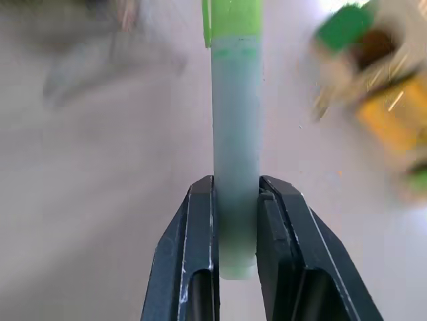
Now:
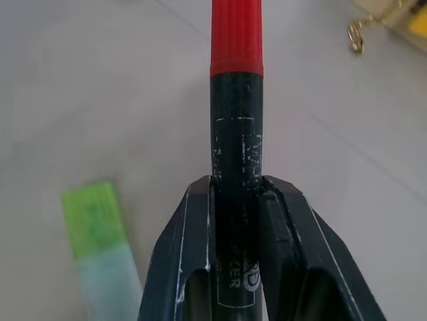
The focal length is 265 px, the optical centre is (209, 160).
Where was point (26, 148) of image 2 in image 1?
[30, 116]
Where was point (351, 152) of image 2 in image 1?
hidden
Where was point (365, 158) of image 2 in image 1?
hidden
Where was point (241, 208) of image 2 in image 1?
moved
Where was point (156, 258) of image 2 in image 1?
on the gripper
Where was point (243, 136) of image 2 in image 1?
moved
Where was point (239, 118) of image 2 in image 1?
moved
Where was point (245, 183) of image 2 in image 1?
moved
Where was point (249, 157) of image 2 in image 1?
moved
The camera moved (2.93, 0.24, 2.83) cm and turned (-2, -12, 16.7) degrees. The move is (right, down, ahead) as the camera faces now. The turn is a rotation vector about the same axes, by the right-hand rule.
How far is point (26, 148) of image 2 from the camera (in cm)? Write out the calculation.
Same point in image 1: (30, 116)
Lens distortion: small
With the camera's turn undone = (30, 116) rotated by (2, 12, -16.7) degrees = (95, 152)
Parallax in x = 95 - 26 = 69 px
Pixels from centre = 95 - 209 = -114 px
Depth = (focal length * move right - pixels from centre * move ahead) / parallax = (265 * 2.93 - (-114) * 2.83) / 69 = (776.45 - (-322.62)) / 69 = 1099.07 / 69 = 15.9 cm
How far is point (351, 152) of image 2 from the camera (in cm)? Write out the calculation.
Same point in image 1: hidden, so can't triangulate
Estimated depth: about 23.3 cm
